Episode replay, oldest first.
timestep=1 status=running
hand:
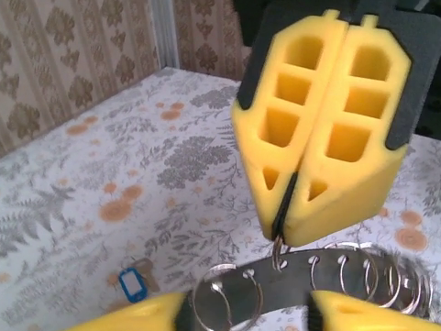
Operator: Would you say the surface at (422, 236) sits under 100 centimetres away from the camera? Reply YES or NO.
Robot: YES
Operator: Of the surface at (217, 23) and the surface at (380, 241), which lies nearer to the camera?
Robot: surface at (380, 241)
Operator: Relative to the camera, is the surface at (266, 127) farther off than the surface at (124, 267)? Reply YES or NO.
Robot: NO
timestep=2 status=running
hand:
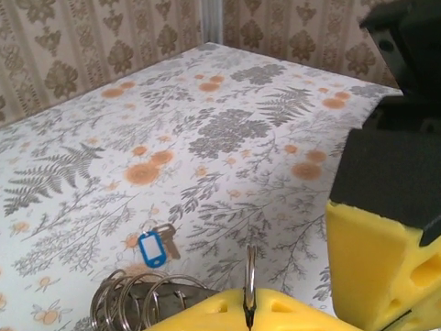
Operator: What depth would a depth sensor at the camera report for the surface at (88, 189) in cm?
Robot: 46.3
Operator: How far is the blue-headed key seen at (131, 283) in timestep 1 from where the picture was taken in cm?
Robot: 40.9
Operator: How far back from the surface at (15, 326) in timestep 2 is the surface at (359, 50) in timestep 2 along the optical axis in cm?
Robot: 43.8
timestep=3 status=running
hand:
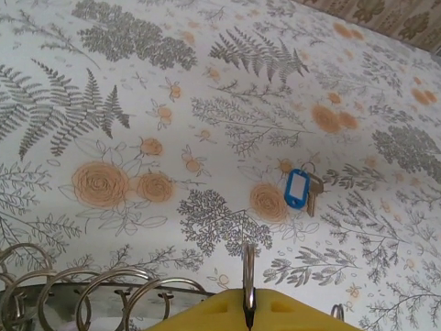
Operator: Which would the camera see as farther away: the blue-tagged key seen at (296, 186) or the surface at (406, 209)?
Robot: surface at (406, 209)
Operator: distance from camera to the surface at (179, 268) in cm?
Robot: 25.9
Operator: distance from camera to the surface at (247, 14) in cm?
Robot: 51.4
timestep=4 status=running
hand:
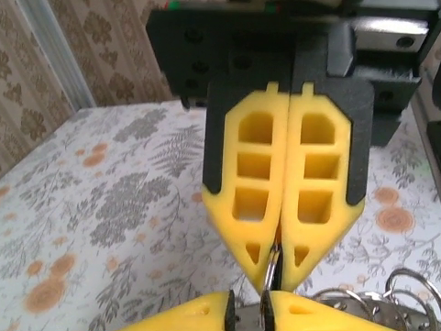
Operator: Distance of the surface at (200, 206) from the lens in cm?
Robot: 47.4
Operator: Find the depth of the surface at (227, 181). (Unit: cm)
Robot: 11.1
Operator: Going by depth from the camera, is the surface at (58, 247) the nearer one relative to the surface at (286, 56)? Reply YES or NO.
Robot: NO
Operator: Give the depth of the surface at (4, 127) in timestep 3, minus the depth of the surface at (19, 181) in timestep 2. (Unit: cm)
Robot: -21.2
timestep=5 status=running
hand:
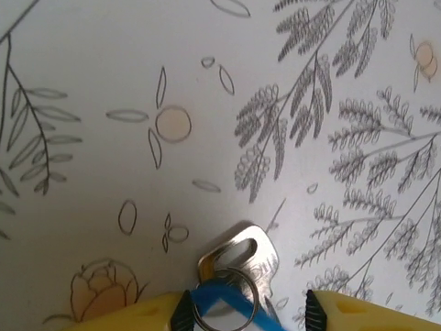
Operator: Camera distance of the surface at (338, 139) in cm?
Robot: 11.5
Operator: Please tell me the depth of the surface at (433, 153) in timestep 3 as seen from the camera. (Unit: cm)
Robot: 51.8
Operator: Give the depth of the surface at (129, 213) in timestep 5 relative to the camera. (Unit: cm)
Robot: 8.9
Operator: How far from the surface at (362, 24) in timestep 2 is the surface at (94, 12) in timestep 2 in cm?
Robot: 68.1
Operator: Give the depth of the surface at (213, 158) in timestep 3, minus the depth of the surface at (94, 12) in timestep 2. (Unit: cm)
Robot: -36.2
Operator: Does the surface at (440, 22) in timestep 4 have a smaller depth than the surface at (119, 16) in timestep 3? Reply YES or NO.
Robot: YES
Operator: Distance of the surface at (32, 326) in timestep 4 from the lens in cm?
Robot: 37.7
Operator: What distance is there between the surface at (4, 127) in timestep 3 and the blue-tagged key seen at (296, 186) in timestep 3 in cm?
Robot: 25.1
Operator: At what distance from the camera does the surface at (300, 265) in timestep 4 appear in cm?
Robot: 10.6
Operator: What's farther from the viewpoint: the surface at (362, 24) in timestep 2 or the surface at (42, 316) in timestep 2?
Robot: surface at (42, 316) in timestep 2
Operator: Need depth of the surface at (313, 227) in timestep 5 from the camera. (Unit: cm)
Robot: 11.4
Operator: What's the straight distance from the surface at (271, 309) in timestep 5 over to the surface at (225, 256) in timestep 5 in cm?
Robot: 2.5
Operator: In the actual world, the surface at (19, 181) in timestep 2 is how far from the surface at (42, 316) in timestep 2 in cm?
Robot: 22.1
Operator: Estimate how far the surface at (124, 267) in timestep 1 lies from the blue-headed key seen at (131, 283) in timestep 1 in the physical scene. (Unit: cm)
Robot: 2.9
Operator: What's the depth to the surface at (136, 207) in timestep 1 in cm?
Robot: 51.7
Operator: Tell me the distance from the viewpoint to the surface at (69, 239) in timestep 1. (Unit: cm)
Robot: 47.3
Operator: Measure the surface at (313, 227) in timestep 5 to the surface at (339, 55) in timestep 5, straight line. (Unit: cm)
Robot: 5.5
